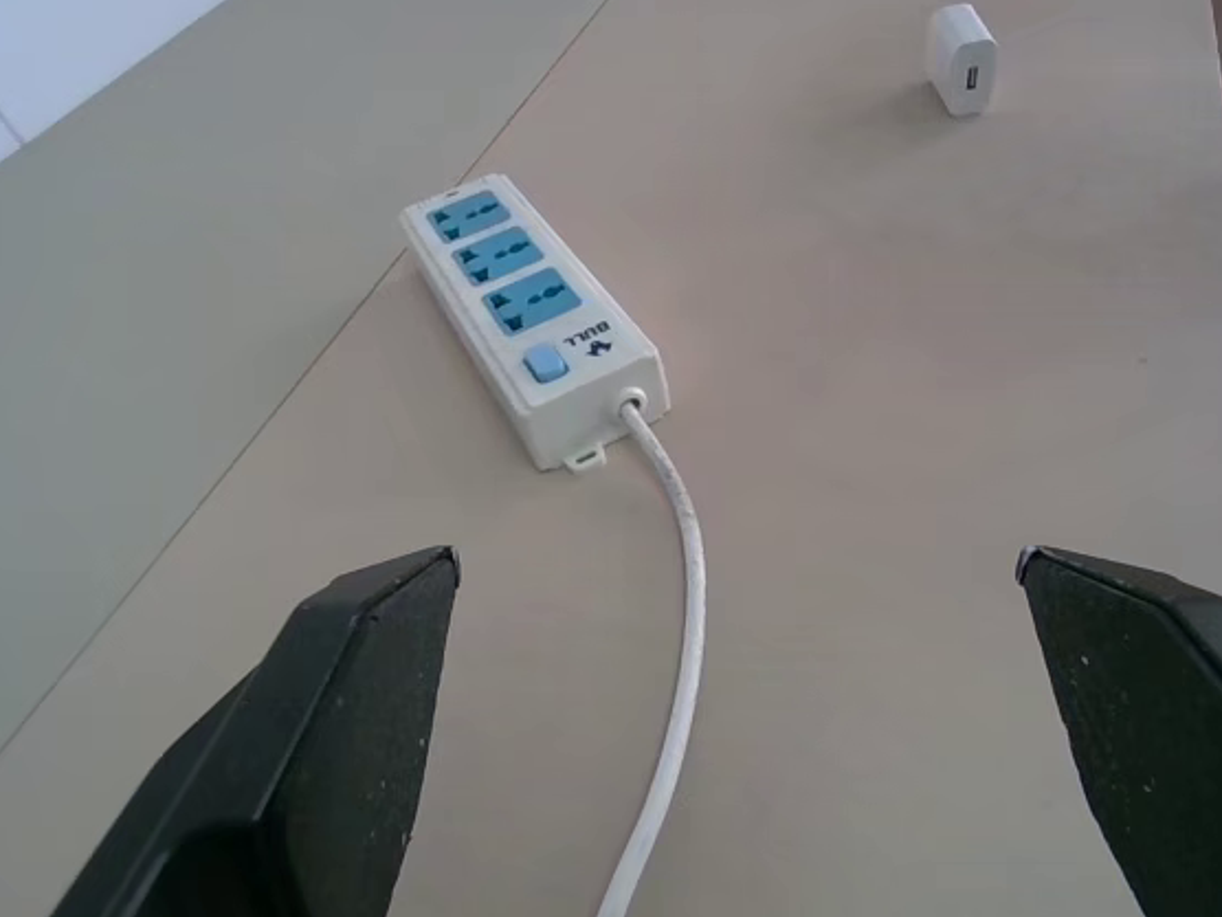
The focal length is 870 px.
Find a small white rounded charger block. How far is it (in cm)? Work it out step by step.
Location: (965, 56)
Endpoints: (928, 61), (996, 61)
Span in pixels = 996 - 928 = 68 px
True span ≈ 3.7 cm
Distance from the camera = focal length × true span / span in pixels = 870 × 3.7 / 68 = 47.3 cm
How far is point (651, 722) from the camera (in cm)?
25.9
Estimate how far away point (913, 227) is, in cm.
39.6
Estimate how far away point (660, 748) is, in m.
0.252
